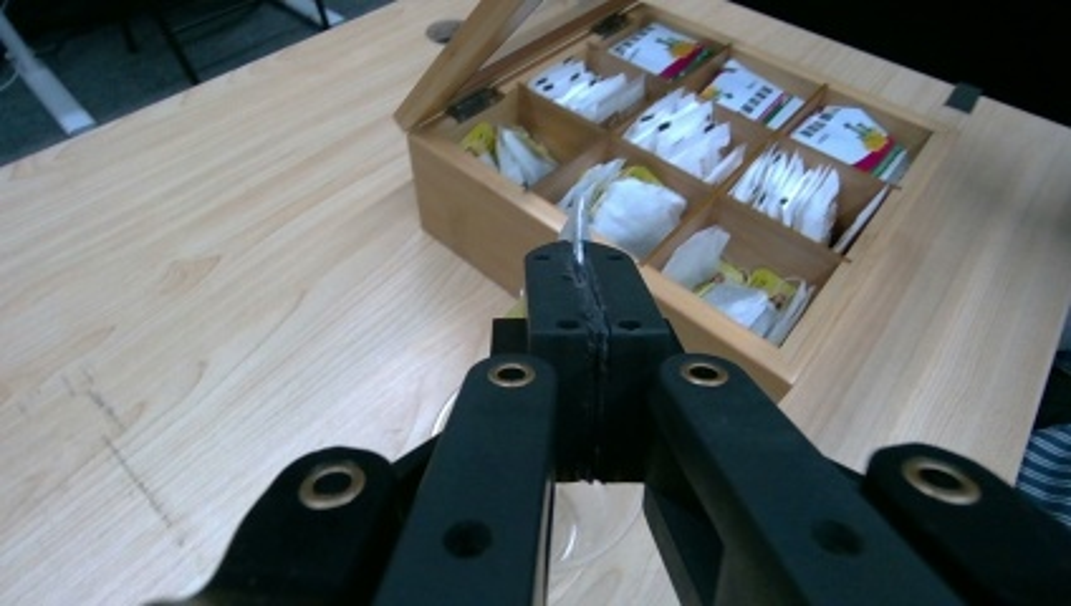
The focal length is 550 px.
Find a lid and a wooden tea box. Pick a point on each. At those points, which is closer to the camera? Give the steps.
Lid: at (488, 41), depth ≈ 22.5 cm
Wooden tea box: at (794, 114), depth ≈ 32.5 cm
Compare the depths: 22.5 < 32.5
Closer to the camera: lid
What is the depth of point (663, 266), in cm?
26.7
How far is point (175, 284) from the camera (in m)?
0.324
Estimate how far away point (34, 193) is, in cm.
36.6
